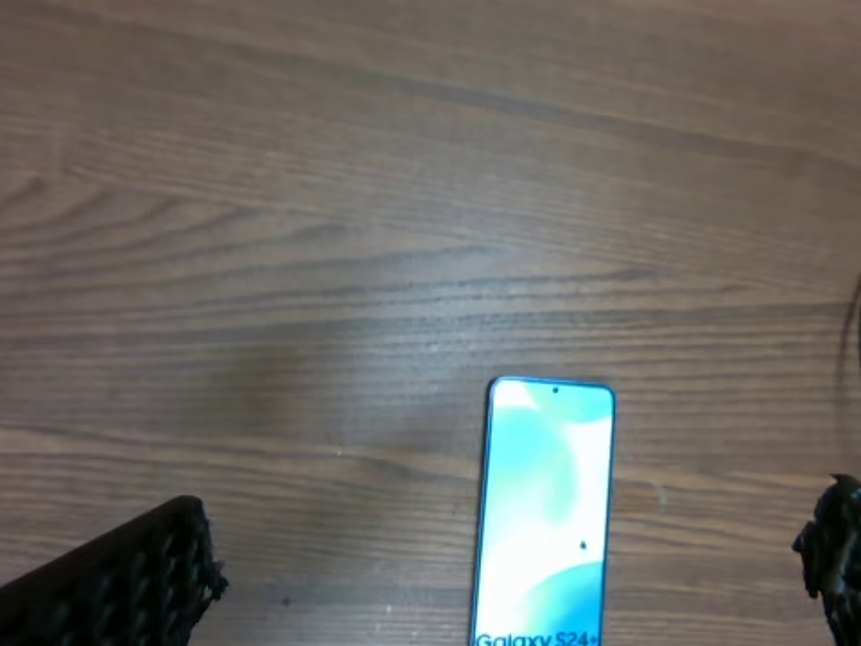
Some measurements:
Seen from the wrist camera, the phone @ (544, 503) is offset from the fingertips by 2.8 centimeters to the right.
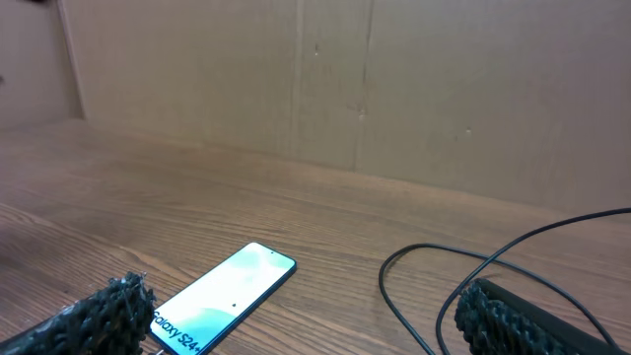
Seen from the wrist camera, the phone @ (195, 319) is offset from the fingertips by 11.2 centimeters to the left.
